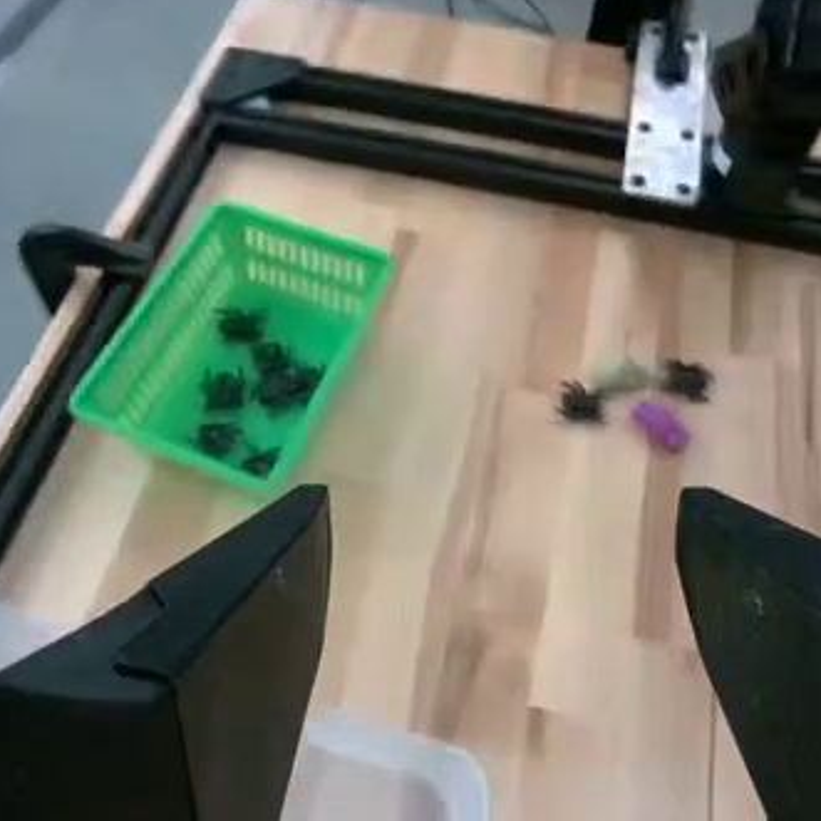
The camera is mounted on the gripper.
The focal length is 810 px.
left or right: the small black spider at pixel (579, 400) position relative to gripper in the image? right
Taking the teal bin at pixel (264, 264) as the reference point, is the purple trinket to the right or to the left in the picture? right
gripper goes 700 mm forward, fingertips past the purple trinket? yes
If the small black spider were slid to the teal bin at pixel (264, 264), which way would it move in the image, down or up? up
